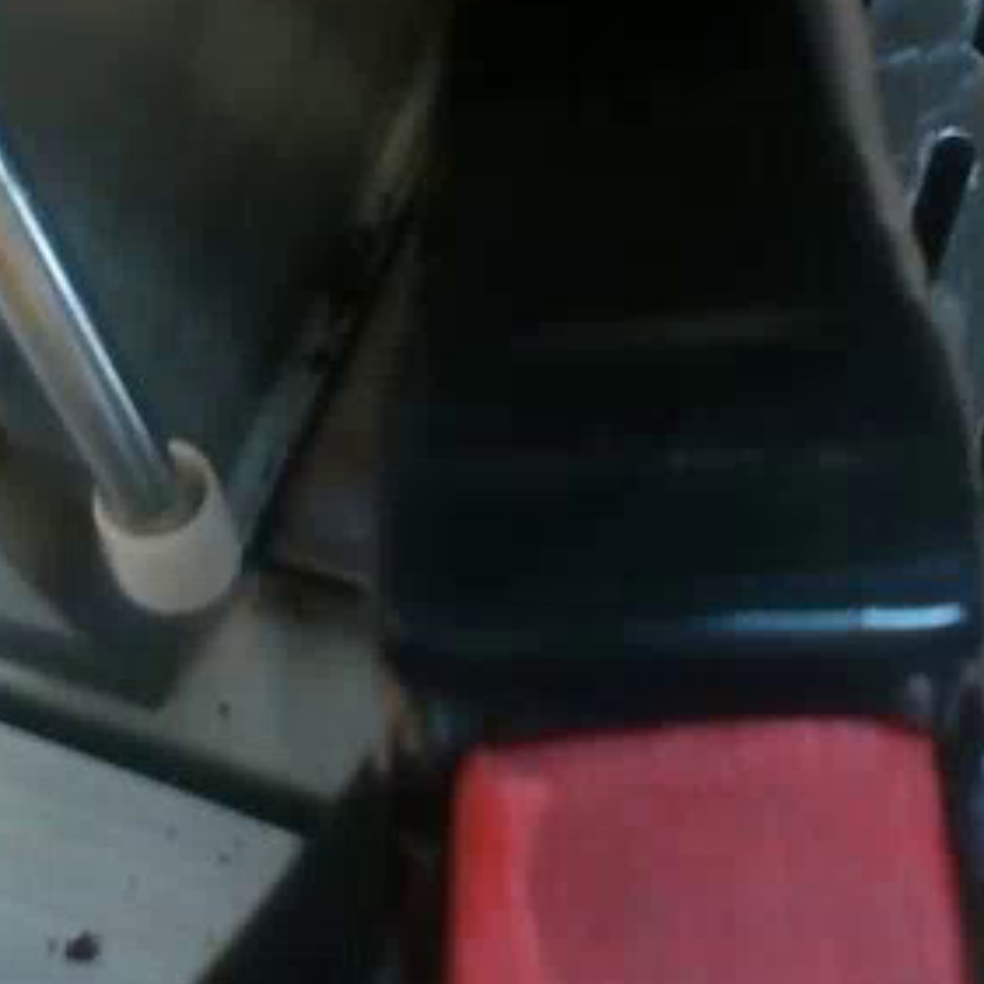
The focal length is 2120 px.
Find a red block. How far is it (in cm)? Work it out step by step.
Position in the image: (702, 915)
Edge pixels: (453, 927), (957, 927)
Apparent span = 957 − 453 = 504 px
Physical span ≈ 2.0 cm
Depth = focal length × physical span / apparent span = 2120 × 2.0 / 504 = 8.4 cm
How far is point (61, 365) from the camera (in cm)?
18.4
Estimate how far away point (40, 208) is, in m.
0.171
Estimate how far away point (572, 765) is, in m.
0.085
